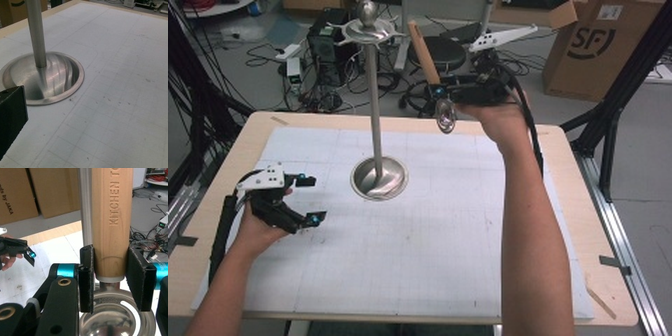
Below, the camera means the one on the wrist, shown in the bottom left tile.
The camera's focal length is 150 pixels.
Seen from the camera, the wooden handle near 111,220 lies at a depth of 9.1 centimetres.
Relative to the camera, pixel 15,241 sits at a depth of 39.2 centimetres.
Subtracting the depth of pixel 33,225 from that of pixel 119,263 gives -175.9 centimetres.
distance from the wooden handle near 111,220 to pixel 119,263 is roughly 2.8 centimetres
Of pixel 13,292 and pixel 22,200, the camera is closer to pixel 13,292.
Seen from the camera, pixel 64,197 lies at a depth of 186.6 centimetres.
